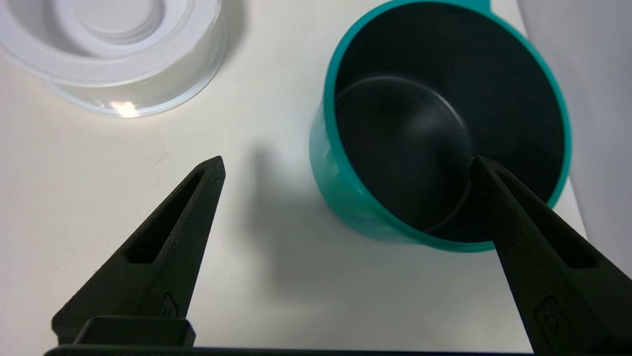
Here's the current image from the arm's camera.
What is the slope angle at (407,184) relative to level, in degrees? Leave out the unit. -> 2
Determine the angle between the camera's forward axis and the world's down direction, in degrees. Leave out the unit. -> 17
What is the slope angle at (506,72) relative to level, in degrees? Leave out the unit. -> 86
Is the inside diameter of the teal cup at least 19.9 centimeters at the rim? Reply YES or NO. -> NO.
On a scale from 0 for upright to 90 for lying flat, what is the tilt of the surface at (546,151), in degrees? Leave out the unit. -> 7
